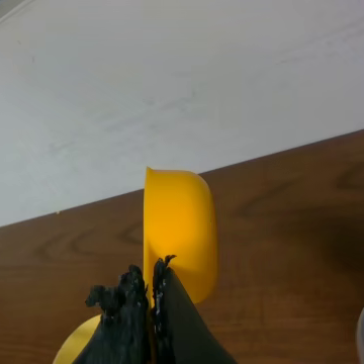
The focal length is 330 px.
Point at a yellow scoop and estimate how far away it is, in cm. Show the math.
Position in the image: (180, 228)
Endpoints: (144, 235), (216, 235)
Size in the image = 216 - 144 = 72 px
Real size ≈ 2.6 cm
Depth = focal length · real size / size in the image = 330 · 2.6 / 72 = 11.9 cm
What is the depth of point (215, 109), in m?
0.485
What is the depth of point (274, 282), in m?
0.373
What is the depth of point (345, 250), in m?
0.360
